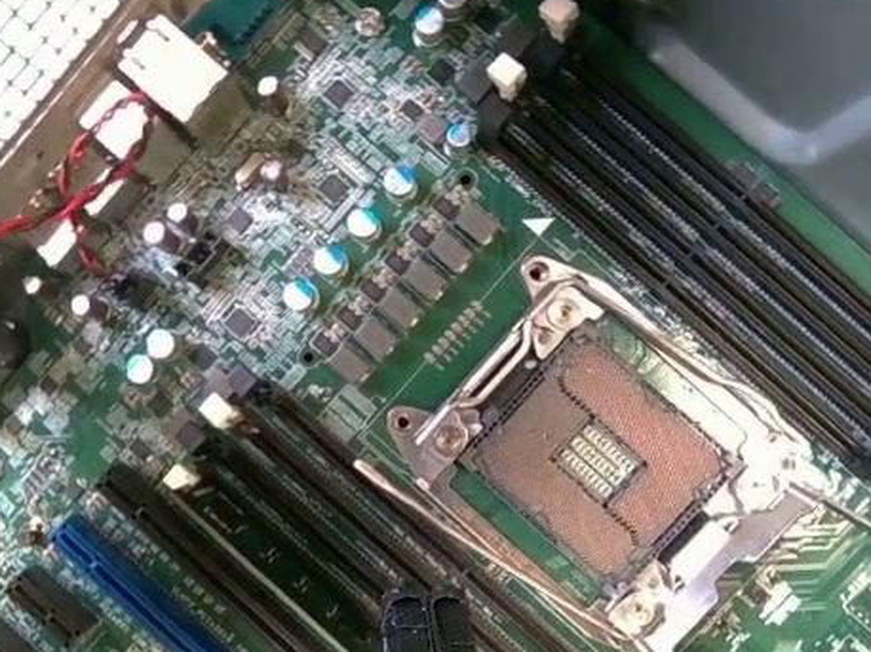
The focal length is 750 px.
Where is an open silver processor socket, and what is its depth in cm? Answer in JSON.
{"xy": [598, 453], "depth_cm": 20.6}
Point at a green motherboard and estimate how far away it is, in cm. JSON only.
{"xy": [331, 284], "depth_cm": 21.1}
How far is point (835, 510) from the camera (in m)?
0.203
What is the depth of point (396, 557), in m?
0.208
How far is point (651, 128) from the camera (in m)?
0.200
